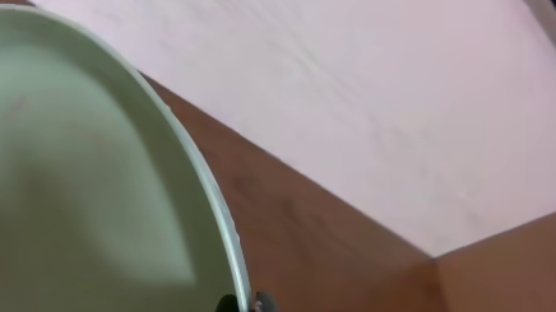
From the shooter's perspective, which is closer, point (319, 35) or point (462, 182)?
point (319, 35)

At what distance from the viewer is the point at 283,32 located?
1.587 ft

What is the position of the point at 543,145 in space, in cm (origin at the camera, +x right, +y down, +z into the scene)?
(41.3, -1.5, 68.9)

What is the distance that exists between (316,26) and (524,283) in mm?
634

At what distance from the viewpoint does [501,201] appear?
78.9cm

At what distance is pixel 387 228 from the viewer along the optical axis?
2.706ft

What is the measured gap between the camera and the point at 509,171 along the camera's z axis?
72.8cm

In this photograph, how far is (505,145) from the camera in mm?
680

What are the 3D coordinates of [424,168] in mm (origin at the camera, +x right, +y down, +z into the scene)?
(236, 22, 703)

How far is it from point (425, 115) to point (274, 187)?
9.40 inches

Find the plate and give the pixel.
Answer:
(23, 214)

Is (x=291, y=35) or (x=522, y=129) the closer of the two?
(x=291, y=35)

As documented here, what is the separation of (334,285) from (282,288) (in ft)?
0.381

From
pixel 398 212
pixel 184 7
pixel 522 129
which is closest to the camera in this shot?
pixel 184 7

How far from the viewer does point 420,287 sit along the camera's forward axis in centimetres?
80.0

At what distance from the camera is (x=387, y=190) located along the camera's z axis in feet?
2.416

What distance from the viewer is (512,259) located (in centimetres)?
82.1

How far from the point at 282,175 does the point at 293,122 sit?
0.092 meters
